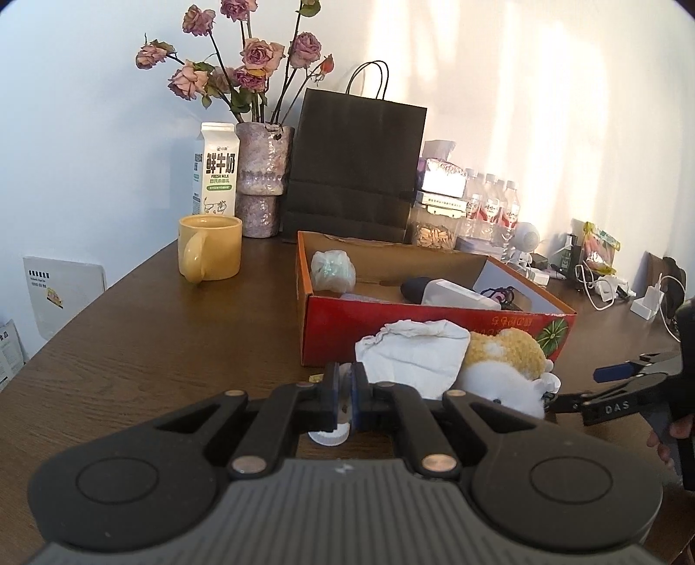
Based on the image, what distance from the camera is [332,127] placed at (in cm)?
59.3

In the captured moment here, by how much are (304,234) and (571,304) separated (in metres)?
0.595

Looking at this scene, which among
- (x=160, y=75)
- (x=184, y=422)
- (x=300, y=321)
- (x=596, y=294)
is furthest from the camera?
(x=596, y=294)

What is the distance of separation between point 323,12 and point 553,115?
67.5 cm

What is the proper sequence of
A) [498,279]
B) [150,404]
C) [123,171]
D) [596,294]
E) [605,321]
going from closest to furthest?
[150,404], [498,279], [605,321], [123,171], [596,294]

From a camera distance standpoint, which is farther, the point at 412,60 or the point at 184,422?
the point at 412,60

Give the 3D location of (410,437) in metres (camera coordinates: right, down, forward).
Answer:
(0.015, 0.034, 0.068)

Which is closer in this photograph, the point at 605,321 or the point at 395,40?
the point at 605,321

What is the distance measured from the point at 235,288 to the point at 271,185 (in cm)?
28.9

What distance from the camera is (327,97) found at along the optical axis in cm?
57.2

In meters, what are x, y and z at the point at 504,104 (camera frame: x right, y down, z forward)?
(0.418, -0.487, 0.675)

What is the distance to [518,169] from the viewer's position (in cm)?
74.6

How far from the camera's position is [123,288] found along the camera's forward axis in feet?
1.198

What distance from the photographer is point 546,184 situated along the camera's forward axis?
2.506 ft

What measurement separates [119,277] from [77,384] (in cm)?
73.4

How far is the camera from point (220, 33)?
1.838ft

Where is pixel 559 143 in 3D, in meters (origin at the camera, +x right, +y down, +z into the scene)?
(0.618, -0.424, 0.716)

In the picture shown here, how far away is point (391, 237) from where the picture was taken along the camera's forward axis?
67.5cm

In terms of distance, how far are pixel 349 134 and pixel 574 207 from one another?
723 millimetres

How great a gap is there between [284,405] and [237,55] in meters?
0.810

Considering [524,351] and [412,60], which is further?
[412,60]

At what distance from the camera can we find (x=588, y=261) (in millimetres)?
810

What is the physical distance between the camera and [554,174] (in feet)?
2.475
